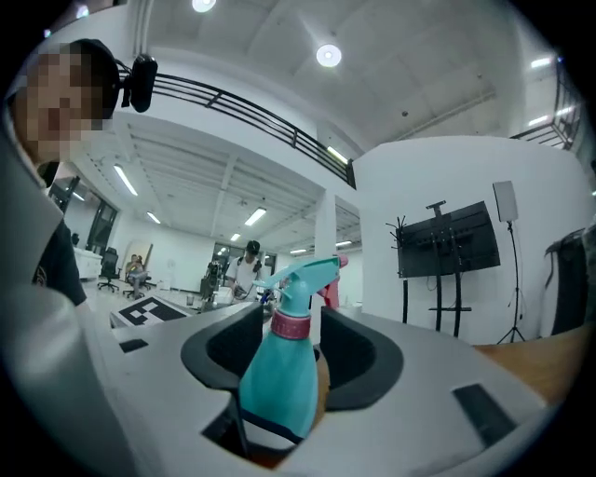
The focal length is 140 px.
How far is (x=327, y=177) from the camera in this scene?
229.2 cm

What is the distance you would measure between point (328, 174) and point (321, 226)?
95.7 centimetres

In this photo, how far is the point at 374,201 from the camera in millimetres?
2284

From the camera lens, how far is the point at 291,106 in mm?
2752

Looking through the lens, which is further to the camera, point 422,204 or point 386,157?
point 386,157

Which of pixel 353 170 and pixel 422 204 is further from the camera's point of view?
pixel 353 170

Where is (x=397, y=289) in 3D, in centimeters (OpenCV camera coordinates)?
(147.1, 77.1, 168.4)

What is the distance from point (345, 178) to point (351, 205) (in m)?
0.792

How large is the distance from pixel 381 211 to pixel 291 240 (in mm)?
3351

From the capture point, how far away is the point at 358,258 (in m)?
4.672

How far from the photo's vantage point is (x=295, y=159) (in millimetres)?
1984

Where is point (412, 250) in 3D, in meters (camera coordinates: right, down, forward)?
(1.406, 0.175, 1.393)

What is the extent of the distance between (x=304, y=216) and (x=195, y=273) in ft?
15.727

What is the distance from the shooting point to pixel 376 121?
2.950m

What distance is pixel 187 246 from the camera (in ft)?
15.716

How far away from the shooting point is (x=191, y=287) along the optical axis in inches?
180.28

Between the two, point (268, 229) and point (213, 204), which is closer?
point (213, 204)
